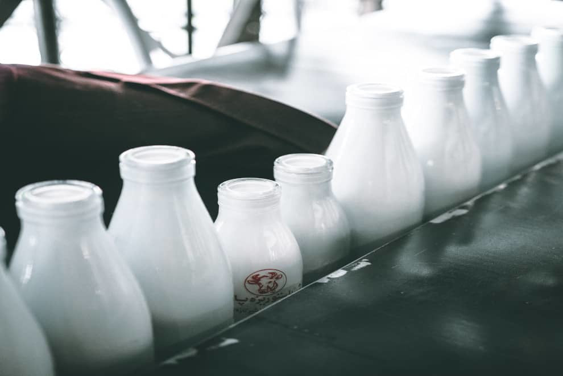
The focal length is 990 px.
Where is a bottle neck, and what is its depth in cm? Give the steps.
Location: (65, 224)
Endpoints: (22, 225), (104, 224)
Span in the image = √((104 − 22)² + (225 − 224)²) = 82 px
True span ≈ 5.6 cm
Depth = focal length × true span / span in the image = 990 × 5.6 / 82 = 67.6 cm
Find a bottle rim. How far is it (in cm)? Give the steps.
Location: (58, 199)
Endpoints: (16, 200), (102, 197)
Span in the image = √((102 − 16)² + (200 − 197)²) = 86 px
True span ≈ 5.9 cm
Depth = focal length × true span / span in the image = 990 × 5.9 / 86 = 67.9 cm
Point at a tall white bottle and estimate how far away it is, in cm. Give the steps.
Location: (172, 245)
Endpoints: (143, 147), (198, 337)
Span in the image = √((198 − 143)² + (337 − 147)²) = 198 px
True span ≈ 15.0 cm
Depth = focal length × true span / span in the image = 990 × 15.0 / 198 = 75.0 cm
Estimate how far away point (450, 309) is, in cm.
80.1
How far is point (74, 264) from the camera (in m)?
0.685
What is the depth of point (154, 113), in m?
1.049
